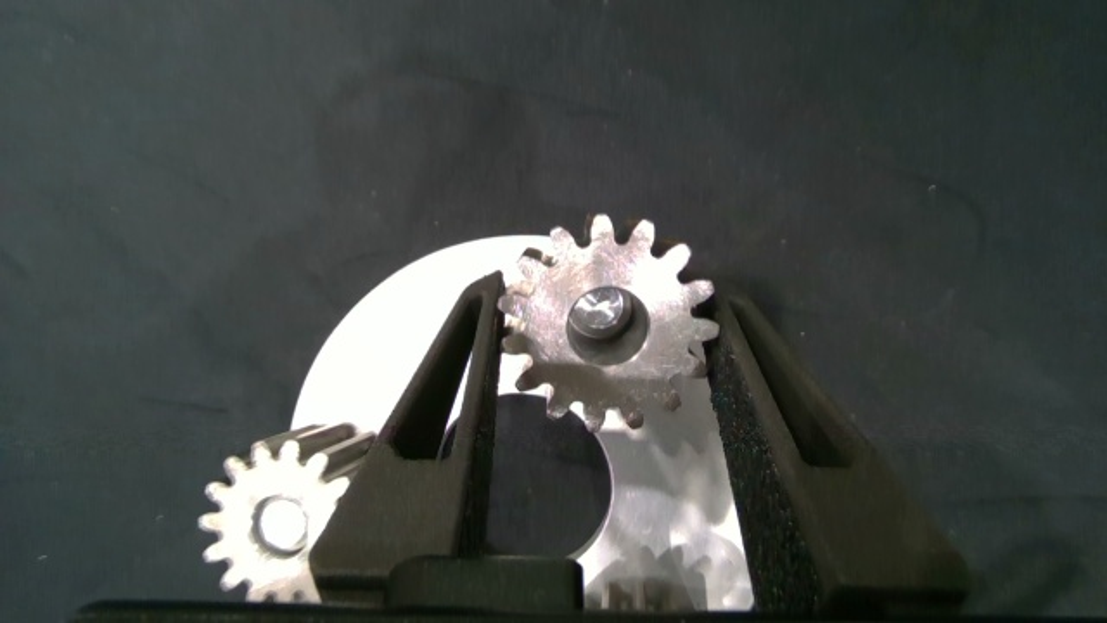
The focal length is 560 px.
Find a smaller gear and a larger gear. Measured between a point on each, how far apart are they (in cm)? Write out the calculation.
Smaller gear: at (282, 492), depth ≈ 13.8 cm
Larger gear: at (609, 372), depth ≈ 10.3 cm
Offset across the image ≈ 8.4 cm
Depth offset = 13.8 - 10.3 = 3.5 cm
Straight-line distance = sqrt(offset across the image^2 + depth offset^2) = sqrt(8.4^2 + 3.5^2) = 9.1 cm
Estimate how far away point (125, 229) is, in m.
0.185
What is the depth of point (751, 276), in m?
0.160
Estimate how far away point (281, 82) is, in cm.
18.0
